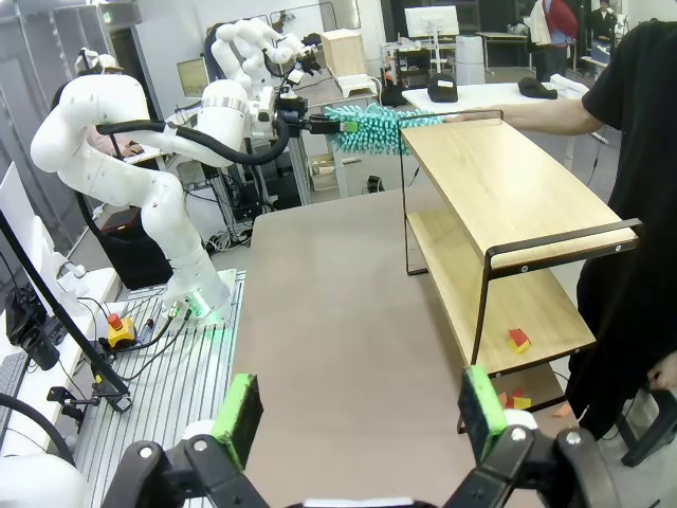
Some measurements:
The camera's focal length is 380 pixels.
[request] How far is the spot at pixel 101,340 from where the picture was taken?
[reply] 99.7 centimeters
[request] Would you say the spot at pixel 499,26 or the spot at pixel 426,420 is farther from the camera?
[reply] the spot at pixel 499,26
[request] Estimate the real-world distance between the spot at pixel 506,220 and the spot at pixel 499,26.
[reply] 614.6 centimeters
[request] Quick one: depth of the spot at pixel 518,334?
[reply] 48.1 centimeters
[request] Estimate the true distance between the spot at pixel 30,193 and the spot at pixel 59,362.
[reply] 290.8 centimeters
